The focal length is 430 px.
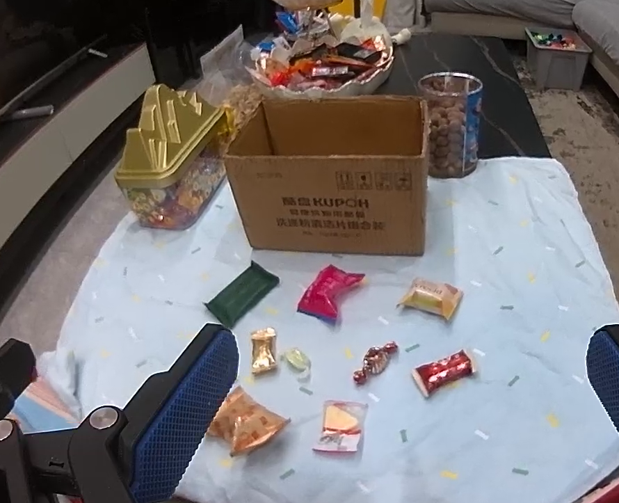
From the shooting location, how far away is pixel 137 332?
517 mm

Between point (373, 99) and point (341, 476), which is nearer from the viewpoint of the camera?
point (341, 476)

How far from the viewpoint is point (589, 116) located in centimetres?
138.3

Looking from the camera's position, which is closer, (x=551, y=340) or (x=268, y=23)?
(x=551, y=340)

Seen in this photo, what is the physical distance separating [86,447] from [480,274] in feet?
1.581

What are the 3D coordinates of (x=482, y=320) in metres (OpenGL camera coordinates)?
(0.184, -0.079, -0.437)

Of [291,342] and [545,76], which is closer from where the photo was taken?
[291,342]

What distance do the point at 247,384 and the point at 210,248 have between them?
22.6 cm

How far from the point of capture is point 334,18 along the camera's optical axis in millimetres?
1052

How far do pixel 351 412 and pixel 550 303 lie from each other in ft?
0.826

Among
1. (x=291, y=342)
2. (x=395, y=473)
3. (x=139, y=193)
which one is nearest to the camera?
(x=395, y=473)

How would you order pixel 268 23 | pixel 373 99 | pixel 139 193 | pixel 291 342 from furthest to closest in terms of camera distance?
pixel 268 23
pixel 139 193
pixel 373 99
pixel 291 342

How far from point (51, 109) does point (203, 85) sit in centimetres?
91.5

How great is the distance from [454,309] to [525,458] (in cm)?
18.6

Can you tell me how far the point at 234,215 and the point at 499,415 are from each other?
458 millimetres

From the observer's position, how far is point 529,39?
1.560 m

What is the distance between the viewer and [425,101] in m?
0.509

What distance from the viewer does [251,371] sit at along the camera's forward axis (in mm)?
444

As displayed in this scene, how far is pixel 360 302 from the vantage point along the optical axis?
19.37 inches

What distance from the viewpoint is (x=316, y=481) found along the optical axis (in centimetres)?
35.2

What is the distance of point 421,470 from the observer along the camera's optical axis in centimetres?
33.9

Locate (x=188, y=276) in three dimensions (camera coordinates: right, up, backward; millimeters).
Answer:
(-166, -36, -570)

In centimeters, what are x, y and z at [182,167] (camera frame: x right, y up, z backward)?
(-18.7, 11.5, -59.6)
